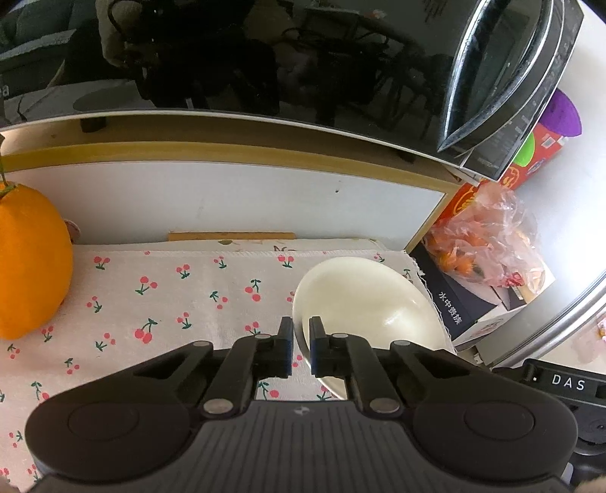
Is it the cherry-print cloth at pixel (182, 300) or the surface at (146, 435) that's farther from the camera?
The cherry-print cloth at pixel (182, 300)
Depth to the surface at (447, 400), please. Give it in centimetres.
5.7 cm
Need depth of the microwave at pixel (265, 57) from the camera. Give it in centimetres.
11.3 cm
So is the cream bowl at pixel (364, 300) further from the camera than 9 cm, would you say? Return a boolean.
True
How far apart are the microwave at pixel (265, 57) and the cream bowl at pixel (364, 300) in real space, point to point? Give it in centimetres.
16.6 cm
